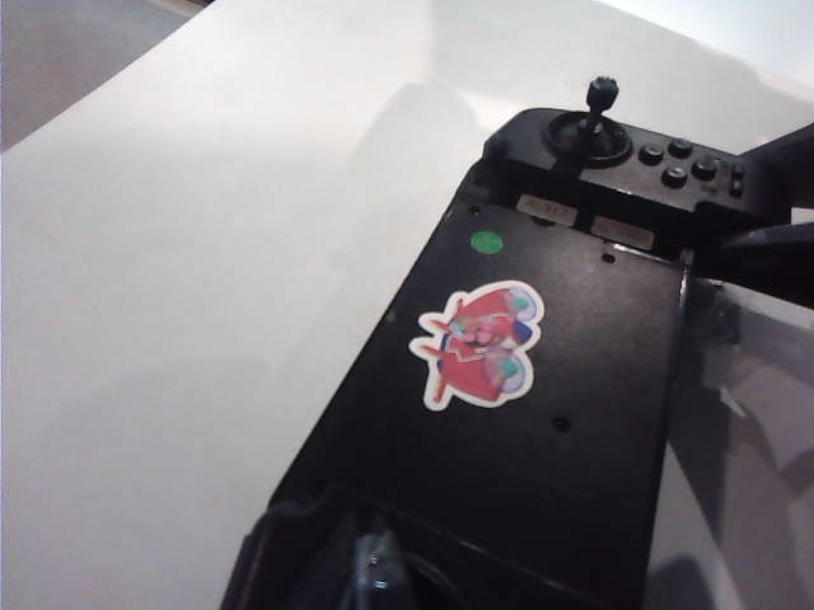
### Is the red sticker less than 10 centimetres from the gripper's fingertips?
yes

